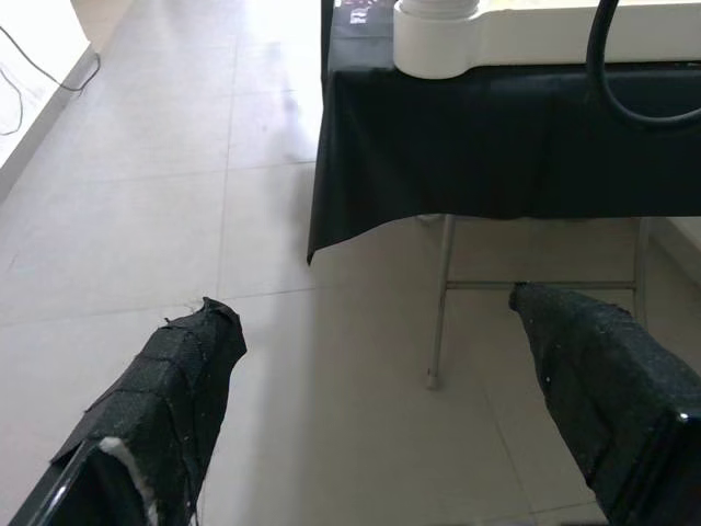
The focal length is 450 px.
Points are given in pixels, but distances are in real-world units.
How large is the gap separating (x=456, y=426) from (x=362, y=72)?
27.44 inches

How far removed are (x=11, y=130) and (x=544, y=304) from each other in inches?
69.40

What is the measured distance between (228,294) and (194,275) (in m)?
0.114

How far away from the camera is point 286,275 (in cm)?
111.5

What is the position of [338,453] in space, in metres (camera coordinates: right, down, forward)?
(-0.028, 0.359, 0.832)

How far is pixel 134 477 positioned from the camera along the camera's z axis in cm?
6.1

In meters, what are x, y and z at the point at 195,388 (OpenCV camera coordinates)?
(-0.027, 0.022, 0.075)

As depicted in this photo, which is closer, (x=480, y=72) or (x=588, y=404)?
(x=588, y=404)

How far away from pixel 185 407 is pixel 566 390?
68 mm

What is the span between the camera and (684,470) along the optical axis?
63 mm

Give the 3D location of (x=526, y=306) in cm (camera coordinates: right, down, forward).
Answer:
(3.8, 1.0, 9.8)

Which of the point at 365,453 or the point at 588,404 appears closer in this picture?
the point at 588,404

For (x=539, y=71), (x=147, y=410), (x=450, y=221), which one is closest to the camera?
(x=147, y=410)

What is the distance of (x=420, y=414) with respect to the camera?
2.839 feet

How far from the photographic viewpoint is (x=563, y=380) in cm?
8.2

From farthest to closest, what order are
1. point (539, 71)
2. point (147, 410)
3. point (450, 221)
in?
point (450, 221), point (539, 71), point (147, 410)

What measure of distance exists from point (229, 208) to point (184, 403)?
4.189ft

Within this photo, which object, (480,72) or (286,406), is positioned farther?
(286,406)

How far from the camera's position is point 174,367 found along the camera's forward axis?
71 millimetres

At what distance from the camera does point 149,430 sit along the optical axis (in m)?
0.063

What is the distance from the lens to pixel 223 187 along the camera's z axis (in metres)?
1.353

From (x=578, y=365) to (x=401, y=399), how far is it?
2.800 feet

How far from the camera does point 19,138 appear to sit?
4.640ft
